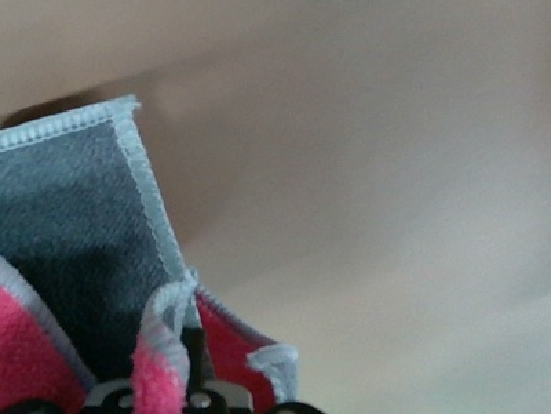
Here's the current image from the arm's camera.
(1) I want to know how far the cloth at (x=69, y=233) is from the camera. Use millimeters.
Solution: The camera is 163 mm from the cloth at (x=69, y=233).
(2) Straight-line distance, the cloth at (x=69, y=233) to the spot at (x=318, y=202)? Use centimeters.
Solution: About 10.0 cm, straight-line.
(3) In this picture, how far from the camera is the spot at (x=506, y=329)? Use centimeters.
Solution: That's 35.1 cm.
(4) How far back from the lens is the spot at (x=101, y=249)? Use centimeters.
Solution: Estimated at 16.6 cm.
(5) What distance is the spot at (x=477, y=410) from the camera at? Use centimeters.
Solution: The camera is 41.6 cm from the spot at (x=477, y=410).
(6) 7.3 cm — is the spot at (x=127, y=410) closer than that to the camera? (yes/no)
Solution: No
